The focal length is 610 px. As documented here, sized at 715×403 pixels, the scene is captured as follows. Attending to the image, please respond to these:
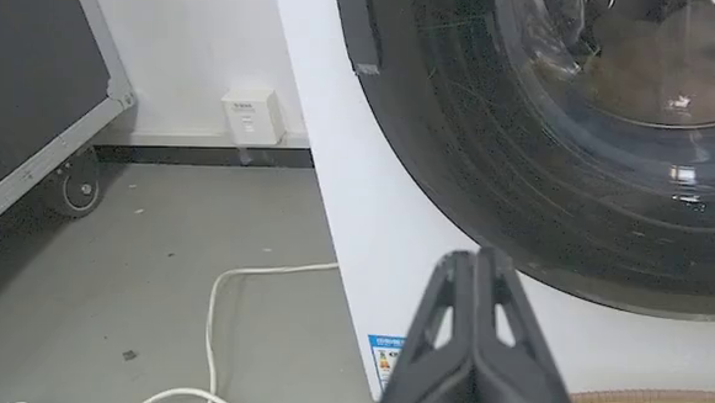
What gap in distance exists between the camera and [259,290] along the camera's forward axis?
3.114 ft

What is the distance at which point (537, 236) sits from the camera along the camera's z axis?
44.5 cm

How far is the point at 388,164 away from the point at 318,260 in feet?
1.674

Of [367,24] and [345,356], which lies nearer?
[367,24]

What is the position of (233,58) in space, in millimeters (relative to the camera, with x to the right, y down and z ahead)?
(-215, -254, 1154)

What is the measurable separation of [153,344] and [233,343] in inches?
4.63

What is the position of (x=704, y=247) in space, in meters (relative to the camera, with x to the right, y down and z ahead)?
(0.252, 0.033, 0.399)

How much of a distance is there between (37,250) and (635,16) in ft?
3.594

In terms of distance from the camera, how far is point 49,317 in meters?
1.005

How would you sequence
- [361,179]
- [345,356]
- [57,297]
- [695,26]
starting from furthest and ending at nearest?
[57,297], [345,356], [361,179], [695,26]

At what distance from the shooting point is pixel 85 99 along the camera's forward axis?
1163 mm

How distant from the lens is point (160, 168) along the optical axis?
1.354 m

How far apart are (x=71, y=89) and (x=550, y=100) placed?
0.930 meters

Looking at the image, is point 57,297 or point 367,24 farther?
point 57,297

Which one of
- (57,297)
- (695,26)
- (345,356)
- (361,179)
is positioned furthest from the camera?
(57,297)

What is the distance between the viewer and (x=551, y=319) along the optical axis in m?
0.522

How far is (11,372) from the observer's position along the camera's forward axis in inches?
35.98

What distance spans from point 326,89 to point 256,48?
699 mm

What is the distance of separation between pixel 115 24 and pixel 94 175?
28.5 centimetres

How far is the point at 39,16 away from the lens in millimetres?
1054

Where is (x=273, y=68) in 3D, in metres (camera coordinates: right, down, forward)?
(-0.143, -0.235, 1.134)

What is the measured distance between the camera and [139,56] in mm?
1211
